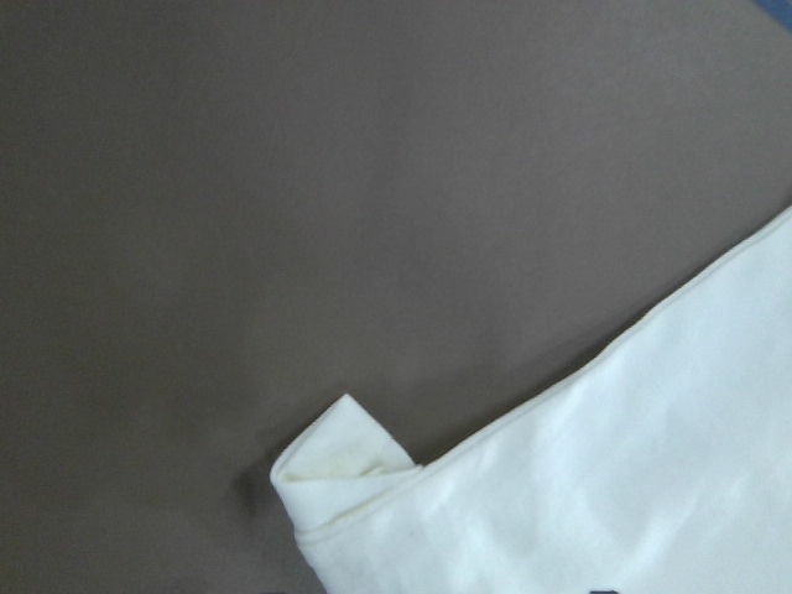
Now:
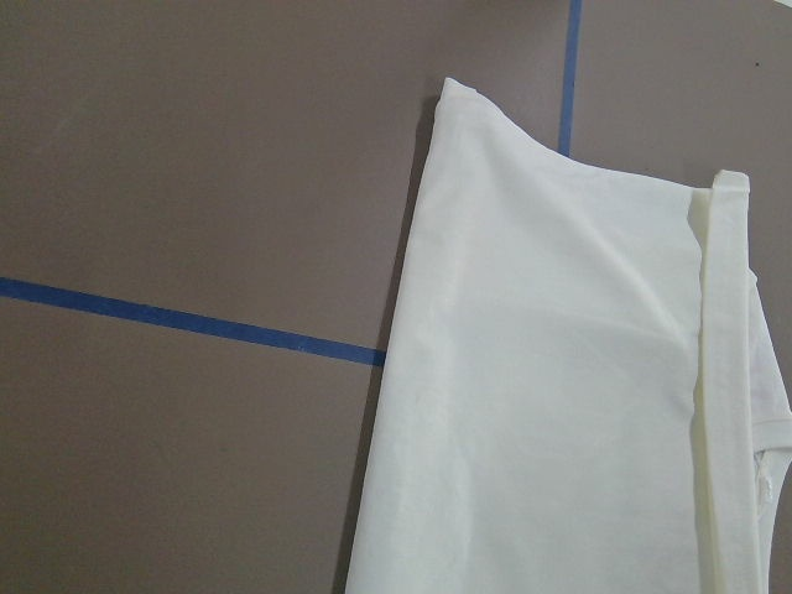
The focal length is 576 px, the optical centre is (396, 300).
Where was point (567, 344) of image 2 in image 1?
out of view
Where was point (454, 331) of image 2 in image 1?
out of view
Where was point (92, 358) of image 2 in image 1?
out of view
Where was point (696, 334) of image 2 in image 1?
out of view
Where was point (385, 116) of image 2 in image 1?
out of view
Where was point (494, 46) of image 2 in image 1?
out of view
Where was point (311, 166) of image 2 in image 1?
out of view
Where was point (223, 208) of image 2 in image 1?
out of view
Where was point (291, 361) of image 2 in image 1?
out of view
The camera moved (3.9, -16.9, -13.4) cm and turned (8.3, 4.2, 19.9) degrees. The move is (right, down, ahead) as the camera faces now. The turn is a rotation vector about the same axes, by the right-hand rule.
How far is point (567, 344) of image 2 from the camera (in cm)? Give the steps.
Match in image 1: out of view, so can't triangulate
Depth ~ 39.3 cm
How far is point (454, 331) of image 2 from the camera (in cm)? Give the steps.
Match in image 1: out of view, so can't triangulate
Depth ~ 37.1 cm
